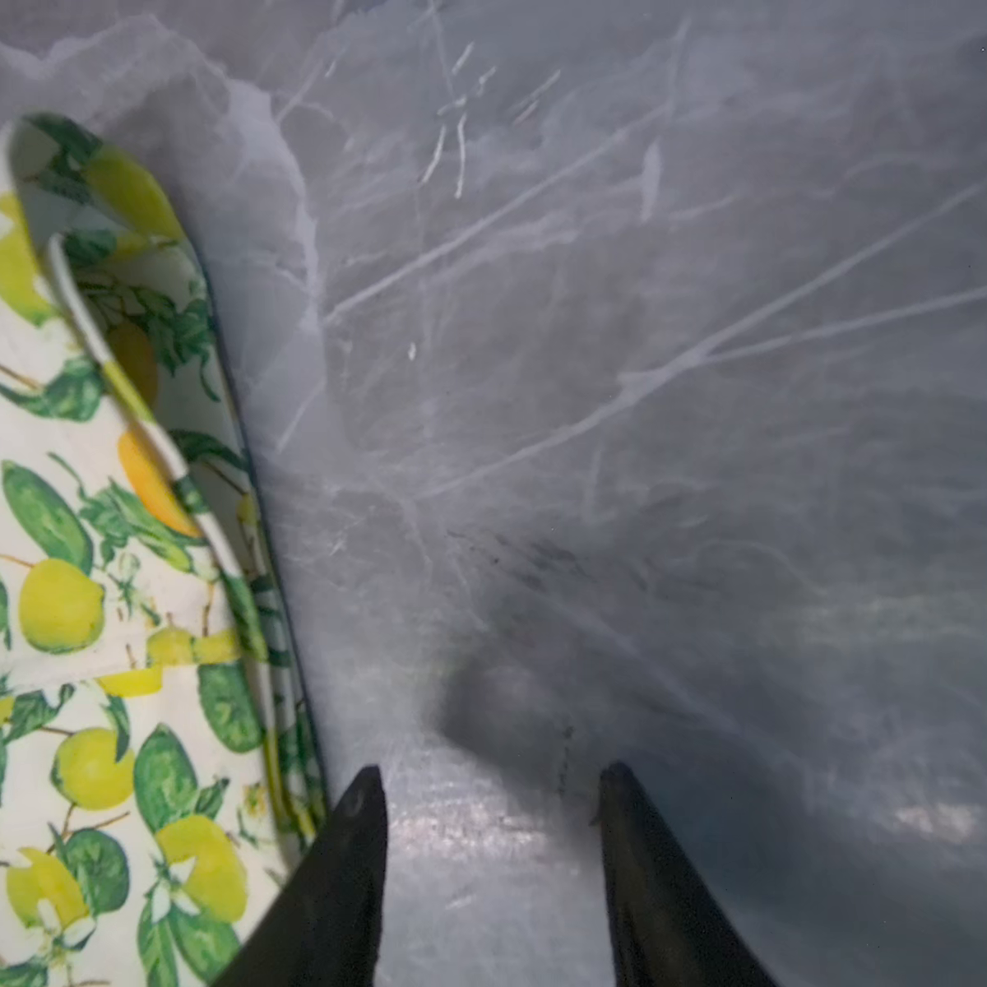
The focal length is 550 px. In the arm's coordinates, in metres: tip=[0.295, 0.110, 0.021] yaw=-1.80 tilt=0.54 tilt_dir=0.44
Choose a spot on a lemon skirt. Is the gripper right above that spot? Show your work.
Lemon skirt: pixel (26, 799)
Where the gripper would land: (506, 762)
Gap right in the image ≈ -0.125 m
Gap up in the image ≈ -0.028 m
Image right, in the arm's axes = (cos(yaw), sin(yaw)) = (cos(-1.80), sin(-1.80)) = (-0.227, -0.974)
Image up, in the arm's axes = (-sin(yaw), cos(yaw)) = (0.974, -0.227)
Move = gap right × image right + gap up × image up = -0.125 × (-0.227, -0.974) + (-0.028) × (0.974, -0.227) = (0.001, 0.128) m
New position = tip + move = (0.295, 0.110) + (0.001, 0.128) = (0.296, 0.238) m
Length of the move = √(0.001² + 0.128²) = 0.128 m
Lined up (within 0.02 m)? 0.128 ≥ 0.02, so no
